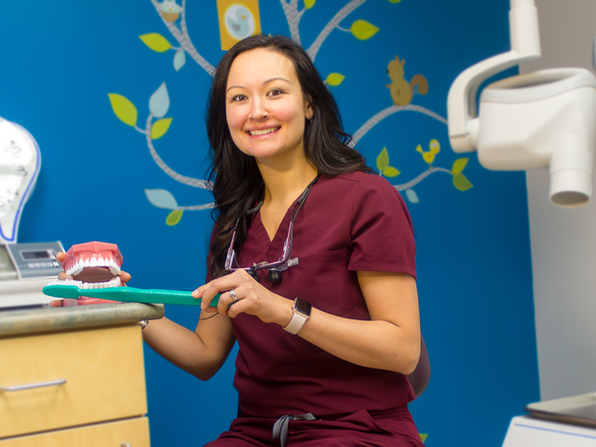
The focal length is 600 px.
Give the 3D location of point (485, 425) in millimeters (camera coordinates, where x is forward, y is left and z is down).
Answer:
(2514, -784, 842)

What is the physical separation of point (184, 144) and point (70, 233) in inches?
17.8

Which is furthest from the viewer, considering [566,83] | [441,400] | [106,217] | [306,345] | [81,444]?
[441,400]

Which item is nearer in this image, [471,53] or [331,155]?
[331,155]

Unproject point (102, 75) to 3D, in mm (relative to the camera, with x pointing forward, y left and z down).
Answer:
(1780, 572, -433)

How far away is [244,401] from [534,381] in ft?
5.86

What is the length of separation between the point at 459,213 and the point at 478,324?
18.7 inches

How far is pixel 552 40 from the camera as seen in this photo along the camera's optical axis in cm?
252

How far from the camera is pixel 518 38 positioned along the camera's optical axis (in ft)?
2.44

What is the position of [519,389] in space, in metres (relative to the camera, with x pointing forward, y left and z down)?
(2.61, -0.96, 0.72)

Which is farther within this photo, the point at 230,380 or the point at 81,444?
the point at 230,380

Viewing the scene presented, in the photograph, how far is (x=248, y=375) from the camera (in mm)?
1315

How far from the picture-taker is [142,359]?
105cm

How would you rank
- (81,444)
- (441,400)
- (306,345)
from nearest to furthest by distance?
(81,444) < (306,345) < (441,400)

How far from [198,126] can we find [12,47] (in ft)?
1.88

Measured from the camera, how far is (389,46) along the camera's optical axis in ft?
7.75

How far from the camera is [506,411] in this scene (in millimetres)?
2575

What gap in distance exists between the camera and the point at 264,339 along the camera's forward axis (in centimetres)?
125

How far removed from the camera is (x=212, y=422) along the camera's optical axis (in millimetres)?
1930

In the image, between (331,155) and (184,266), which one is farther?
(184,266)

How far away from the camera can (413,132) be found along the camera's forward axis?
2393 mm

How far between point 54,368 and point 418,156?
5.72 feet

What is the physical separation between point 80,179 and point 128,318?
0.83 meters
